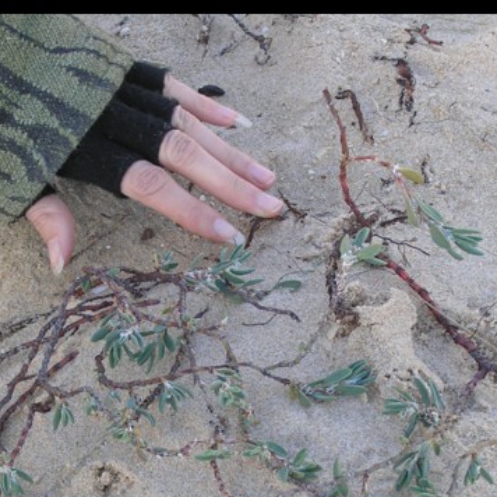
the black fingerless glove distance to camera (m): 0.530
